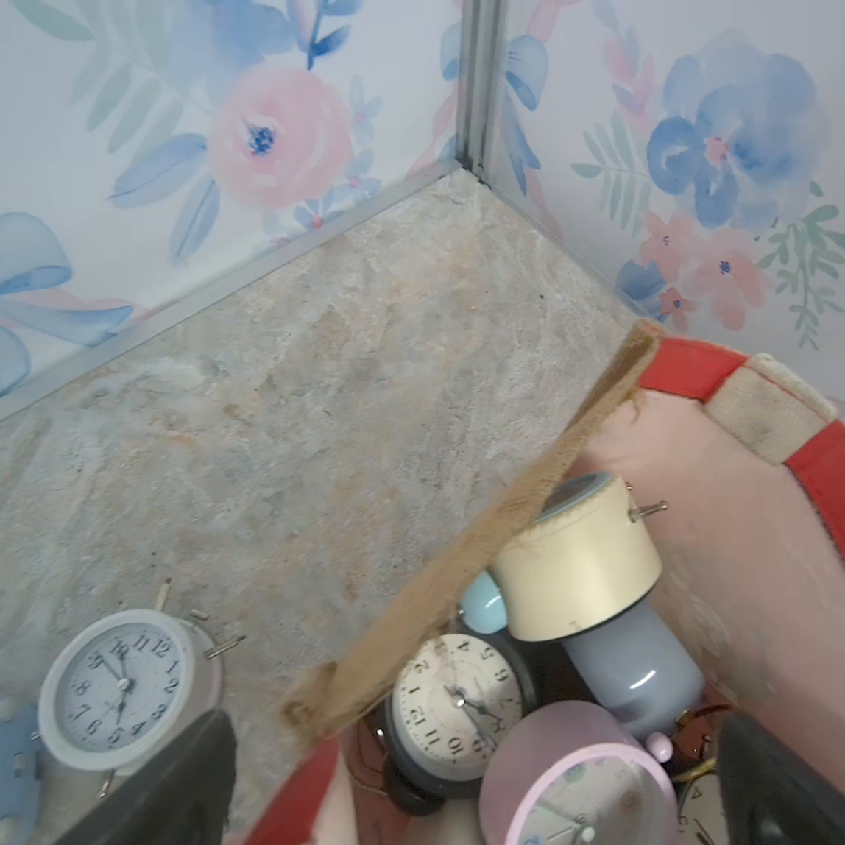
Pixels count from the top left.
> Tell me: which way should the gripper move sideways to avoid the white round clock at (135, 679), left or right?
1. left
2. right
2. right
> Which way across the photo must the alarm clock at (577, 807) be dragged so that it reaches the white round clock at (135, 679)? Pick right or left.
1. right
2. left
2. left
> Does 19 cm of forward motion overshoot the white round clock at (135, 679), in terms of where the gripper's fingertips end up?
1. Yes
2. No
1. Yes
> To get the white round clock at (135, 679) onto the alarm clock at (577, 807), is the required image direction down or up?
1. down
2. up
1. down
